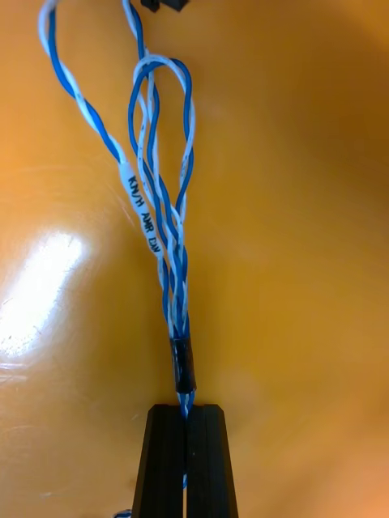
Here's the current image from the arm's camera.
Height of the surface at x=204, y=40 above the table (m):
0.000
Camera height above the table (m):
0.082
